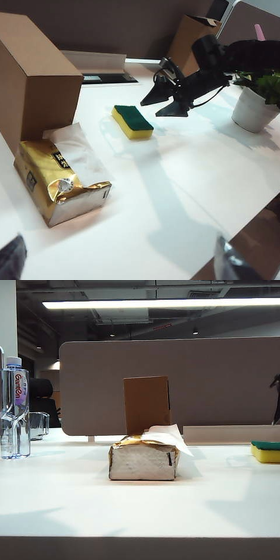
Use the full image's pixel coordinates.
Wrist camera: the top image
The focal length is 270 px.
From where the picture was taken, the tissue pack at column 60, row 181 is about 400mm away.
Seen from the wrist camera, the tissue pack at column 60, row 181 is offset from the fingertips by 119mm to the left.
